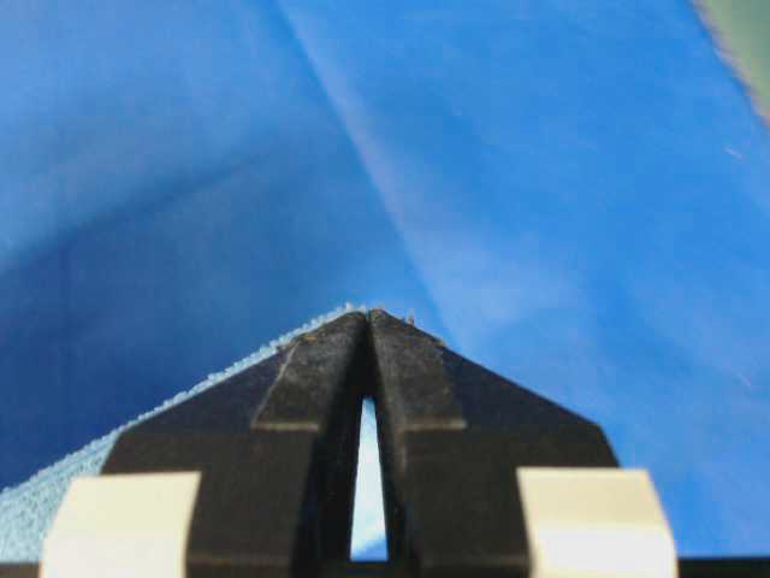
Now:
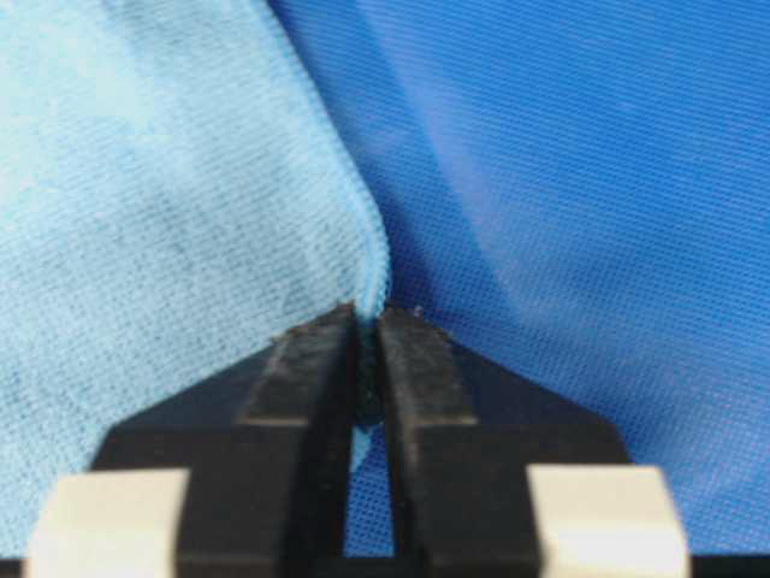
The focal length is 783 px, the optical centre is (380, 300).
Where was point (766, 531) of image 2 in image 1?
[509, 351]
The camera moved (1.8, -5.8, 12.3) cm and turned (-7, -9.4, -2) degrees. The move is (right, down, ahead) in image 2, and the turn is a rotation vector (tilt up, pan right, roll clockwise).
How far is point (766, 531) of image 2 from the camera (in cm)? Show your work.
Same point in image 1: (509, 351)
Lens distortion: small
With the camera's turn undone = (509, 351) rotated by (7, 9.4, 2) degrees = (646, 262)
Shift in y = 262 - 531 = -269 px
Pixels from centre = 262 - 300 = -38 px
Depth = (focal length * move down - pixels from centre * move ahead) / shift = (783 * (-5.8) - (-38) * 12.3) / (-269) = (-4541.4 - (-467.4)) / (-269) = -4074 / (-269) = 15.1 cm
